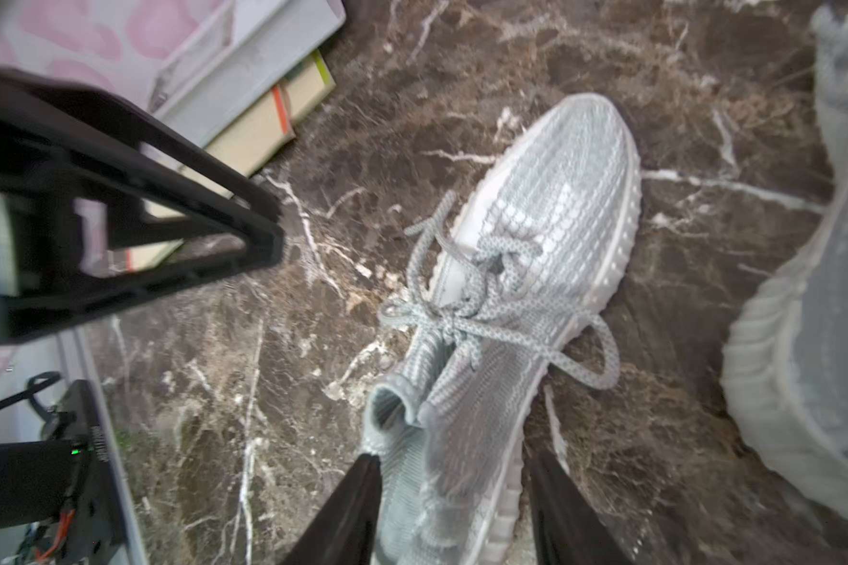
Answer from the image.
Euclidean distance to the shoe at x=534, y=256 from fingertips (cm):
9.5
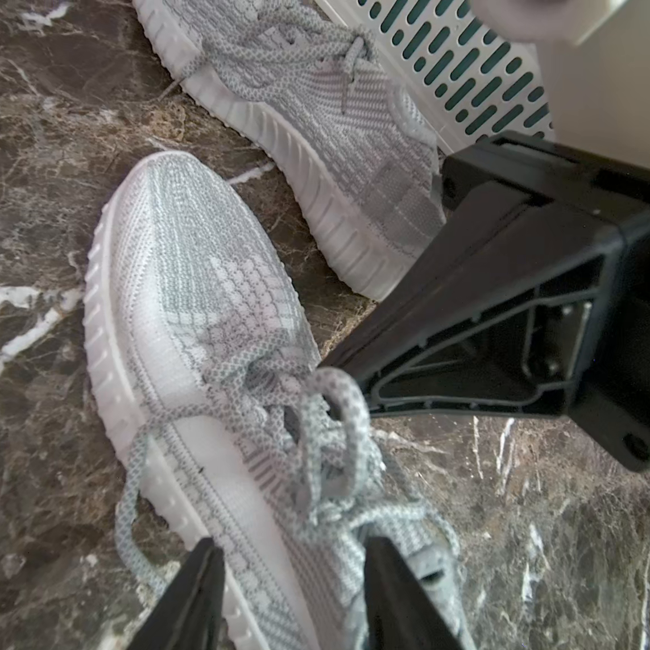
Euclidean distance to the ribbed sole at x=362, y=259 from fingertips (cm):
14.9
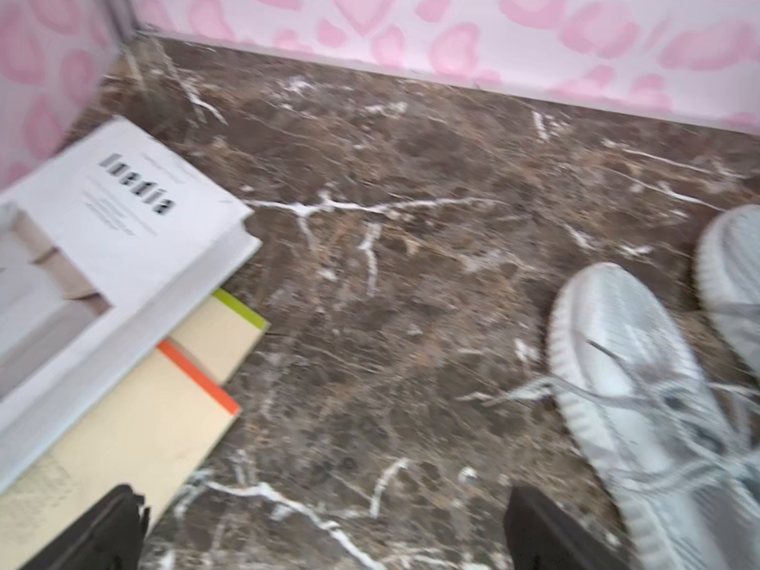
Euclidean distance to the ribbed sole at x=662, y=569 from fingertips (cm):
25.2
